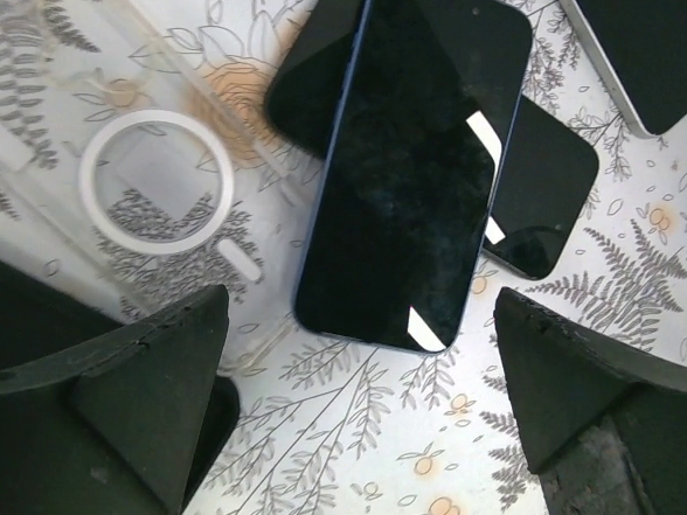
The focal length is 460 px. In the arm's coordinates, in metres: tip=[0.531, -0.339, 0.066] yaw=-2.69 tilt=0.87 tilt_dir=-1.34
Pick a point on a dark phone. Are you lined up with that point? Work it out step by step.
Dark phone: at (550, 169)
Spot straight below the gripper: (340, 287)
Offset right in the picture: about 0.099 m
Offset up in the picture: about 0.050 m
Picture right, in the arm's axes = (cos(yaw), sin(yaw)) = (cos(-2.69), sin(-2.69)) = (-0.900, -0.436)
Picture up, in the arm's axes = (-sin(yaw), cos(yaw)) = (0.436, -0.900)
Move = offset right * picture right + offset up * picture up = 0.099 * (-0.900, -0.436) + 0.050 * (0.436, -0.900) = (-0.067, -0.088) m
Target = tip + move = (0.531, -0.339) + (-0.067, -0.088) = (0.464, -0.427) m
Length of the move = sqrt((-0.067)^2 + (-0.088)^2) = 0.111 m
Lined up (within 0.02 m)? 0.111 >= 0.02, so no
